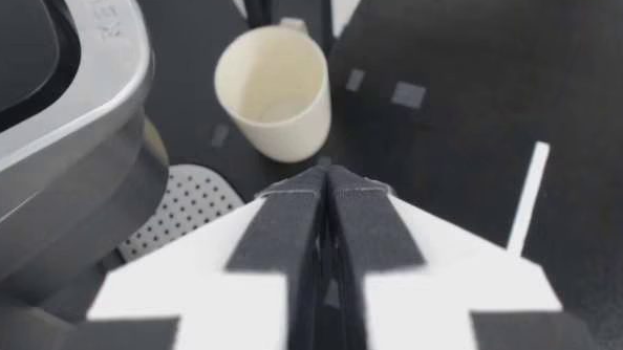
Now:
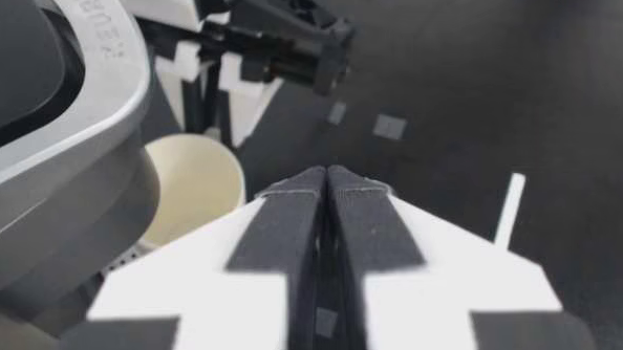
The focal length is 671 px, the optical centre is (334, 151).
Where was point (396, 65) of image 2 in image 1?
[417, 30]
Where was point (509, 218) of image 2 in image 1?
[531, 189]
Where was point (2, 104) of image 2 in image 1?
out of view
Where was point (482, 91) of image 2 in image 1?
[506, 57]
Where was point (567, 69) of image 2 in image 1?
[596, 33]
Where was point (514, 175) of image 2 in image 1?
[538, 144]
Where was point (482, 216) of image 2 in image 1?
[504, 189]
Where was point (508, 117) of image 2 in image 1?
[532, 84]
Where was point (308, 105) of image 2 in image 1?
hidden
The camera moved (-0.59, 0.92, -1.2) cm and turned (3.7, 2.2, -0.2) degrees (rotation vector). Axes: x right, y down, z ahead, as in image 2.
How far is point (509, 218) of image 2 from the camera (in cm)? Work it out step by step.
In image 1: (531, 189)
Lens distortion: small
Corrected for the turn = (531, 189) rotated by (-3.7, -2.2, 0.2) degrees = (504, 233)
Parallax in y = 233 - 218 = 15 px
Pixels from centre = 233 - 151 = 82 px
Depth = (focal length · move down - pixels from centre · move ahead) / parallax = (671 · 0.92 - 82 · (-1.2)) / 15 = (617.32 - (-98.4)) / 15 = 715.72 / 15 = 47.7 cm
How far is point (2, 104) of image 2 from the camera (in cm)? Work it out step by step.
In image 1: out of view, so can't triangulate
Depth by eye ≈ 22.1 cm
